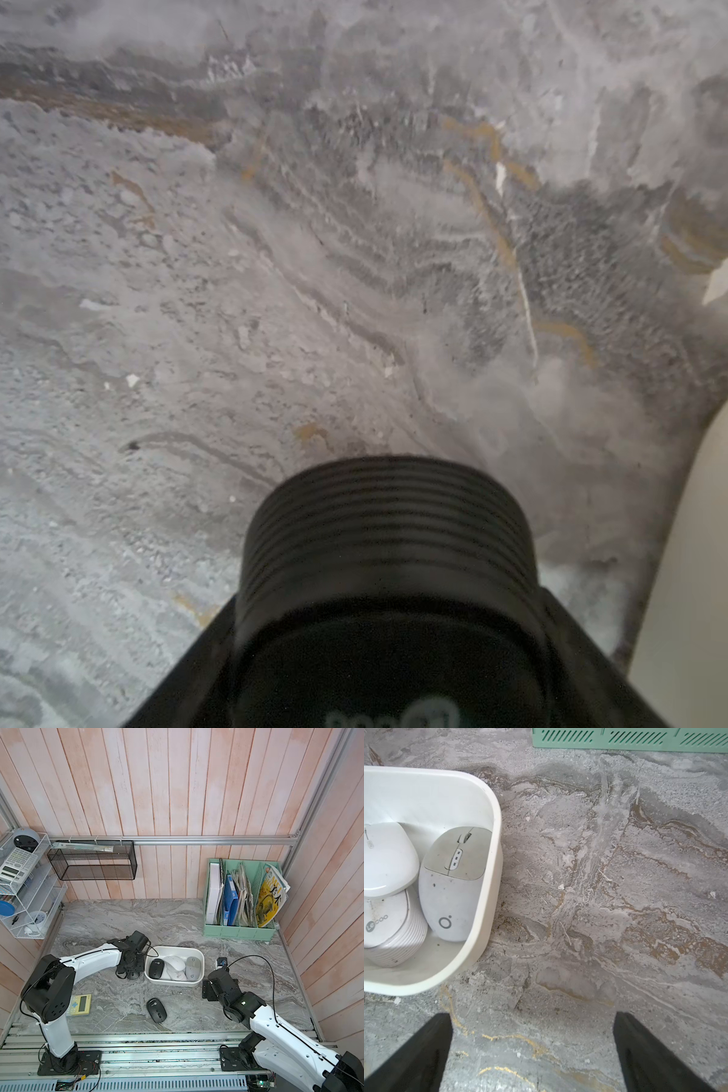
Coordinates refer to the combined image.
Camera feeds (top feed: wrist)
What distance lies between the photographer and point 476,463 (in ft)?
0.363

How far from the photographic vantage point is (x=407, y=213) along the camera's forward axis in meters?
0.105

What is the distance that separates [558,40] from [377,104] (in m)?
0.046

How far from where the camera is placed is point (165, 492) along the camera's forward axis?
0.396 feet

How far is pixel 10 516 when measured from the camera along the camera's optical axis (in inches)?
4.97

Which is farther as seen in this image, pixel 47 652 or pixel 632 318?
pixel 47 652

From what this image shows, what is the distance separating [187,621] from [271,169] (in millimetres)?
123

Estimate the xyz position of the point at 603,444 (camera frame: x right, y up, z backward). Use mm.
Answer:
(65, -20, -107)

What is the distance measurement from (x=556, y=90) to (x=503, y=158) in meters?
0.019

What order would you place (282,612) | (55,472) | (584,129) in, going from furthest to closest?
(55,472) → (584,129) → (282,612)

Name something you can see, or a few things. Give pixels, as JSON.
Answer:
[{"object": "black mouse", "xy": [385, 555]}]

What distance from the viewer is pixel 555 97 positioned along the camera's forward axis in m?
0.098

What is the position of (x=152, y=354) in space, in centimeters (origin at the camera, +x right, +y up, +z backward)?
(-5.8, 0.2, -11.6)

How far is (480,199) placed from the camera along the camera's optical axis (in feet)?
0.337

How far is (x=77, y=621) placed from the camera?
0.128 metres

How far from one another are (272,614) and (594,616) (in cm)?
10.0

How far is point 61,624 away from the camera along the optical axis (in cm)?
12.9

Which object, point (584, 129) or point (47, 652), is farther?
point (47, 652)
